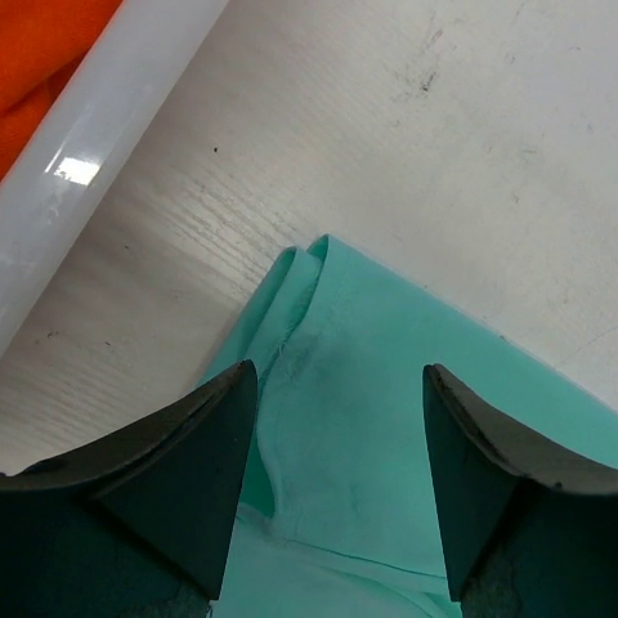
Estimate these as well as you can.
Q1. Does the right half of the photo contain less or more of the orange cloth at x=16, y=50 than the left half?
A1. Less.

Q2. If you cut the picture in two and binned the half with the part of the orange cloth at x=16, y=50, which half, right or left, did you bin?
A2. Left.

